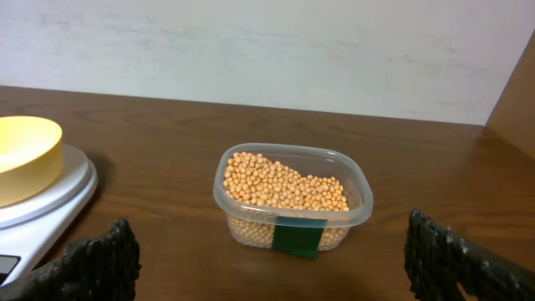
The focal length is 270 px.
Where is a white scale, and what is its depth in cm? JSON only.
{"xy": [36, 218], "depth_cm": 26.8}
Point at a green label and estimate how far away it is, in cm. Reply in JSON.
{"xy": [296, 239], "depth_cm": 26.9}
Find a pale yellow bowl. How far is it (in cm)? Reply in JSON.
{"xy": [30, 134], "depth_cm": 30.8}
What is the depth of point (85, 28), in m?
0.53
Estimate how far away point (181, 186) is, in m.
0.36
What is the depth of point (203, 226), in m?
0.31
